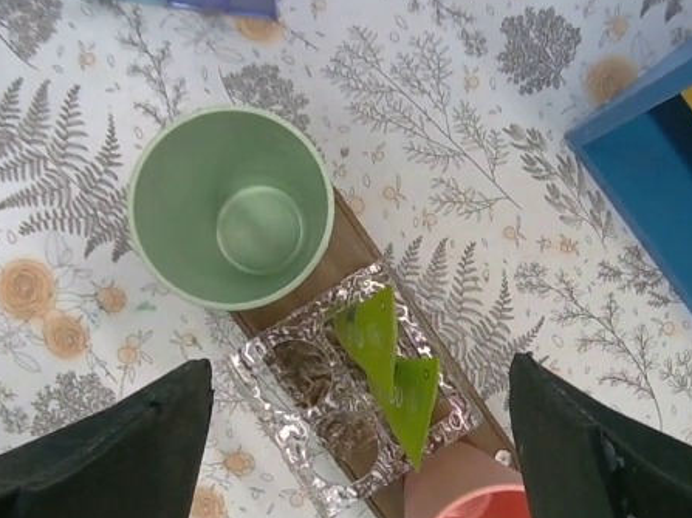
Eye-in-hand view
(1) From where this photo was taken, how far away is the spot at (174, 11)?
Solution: Looks like 420 millimeters.
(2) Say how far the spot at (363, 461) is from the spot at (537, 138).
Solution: 255 millimeters or so.
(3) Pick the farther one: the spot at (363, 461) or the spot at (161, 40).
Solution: I think the spot at (161, 40).
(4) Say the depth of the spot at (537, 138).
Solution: Estimated at 426 millimeters.
